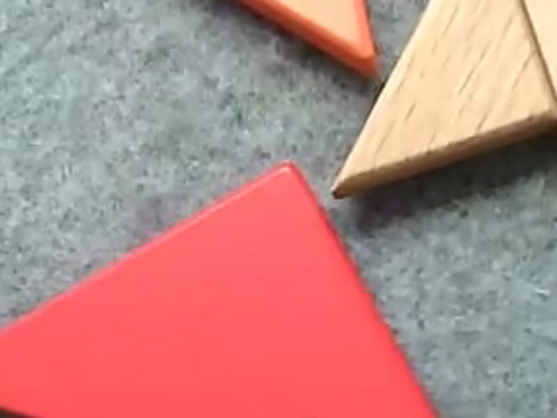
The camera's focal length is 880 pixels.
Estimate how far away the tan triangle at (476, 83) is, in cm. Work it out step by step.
True span ≈ 2.4 cm
Edge pixels: (407, 47), (552, 123)
Apparent span = sqrt((552 - 407)^2 + (123 - 47)^2) = 164 px
Distance from the camera = focal length * true span / apparent span = 880 * 2.4 / 164 = 12.9 cm
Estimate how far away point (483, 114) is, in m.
0.127
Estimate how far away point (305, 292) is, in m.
0.129
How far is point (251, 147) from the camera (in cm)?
14.1
